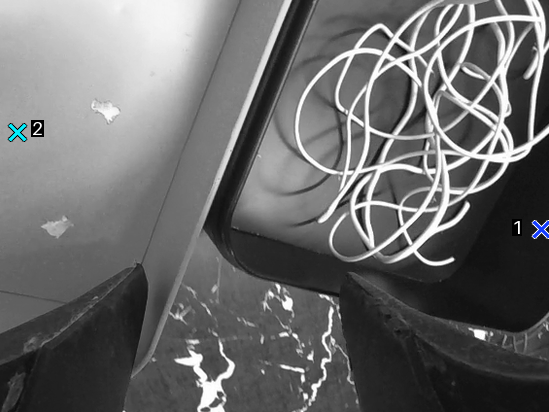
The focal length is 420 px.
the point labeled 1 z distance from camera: 22.7 cm
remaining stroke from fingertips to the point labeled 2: 3.8 cm
